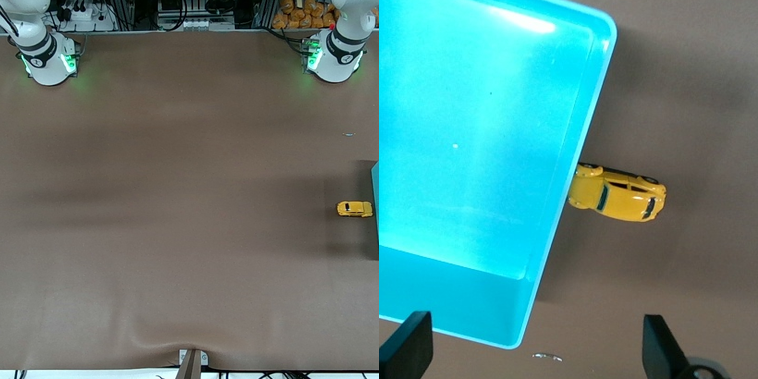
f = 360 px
Of the two, the car at (617,193) and the spot at (710,303), the farther is the spot at (710,303).
Of the two, the bin at (470,140) and the spot at (624,3), the farther is the bin at (470,140).
Of the two, the spot at (502,152) and the spot at (488,1), the farther is the spot at (502,152).
Of the two, the spot at (691,28) and the spot at (539,360), the farther is the spot at (539,360).
Measured point to point, the bin at (470,140) and the car at (617,193) are 6.5 inches apart.
The picture puts the spot at (497,41) at a depth of 13.4 inches.
The segment joining the spot at (497,41) and the spot at (710,303) has a length of 15.6 inches.
